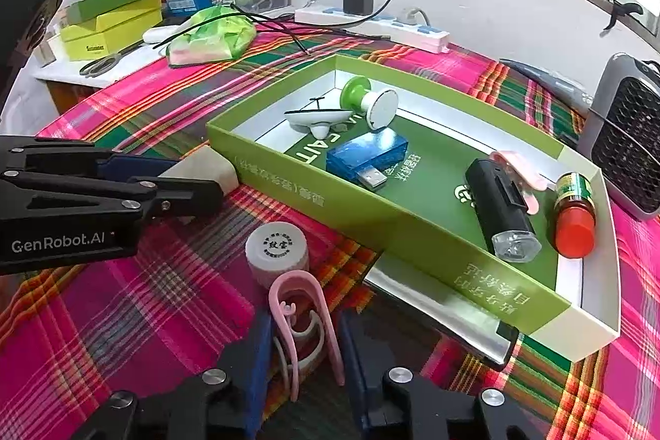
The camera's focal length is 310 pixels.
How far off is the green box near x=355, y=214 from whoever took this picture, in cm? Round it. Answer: around 14 centimetres
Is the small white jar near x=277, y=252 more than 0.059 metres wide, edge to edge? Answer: no
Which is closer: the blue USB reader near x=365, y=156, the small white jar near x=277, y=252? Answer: the small white jar
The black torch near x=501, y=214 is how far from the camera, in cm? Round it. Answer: around 14 centimetres
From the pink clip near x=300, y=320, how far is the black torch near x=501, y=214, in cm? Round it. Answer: around 11 centimetres
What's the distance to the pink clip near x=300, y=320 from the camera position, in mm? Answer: around 122 millimetres
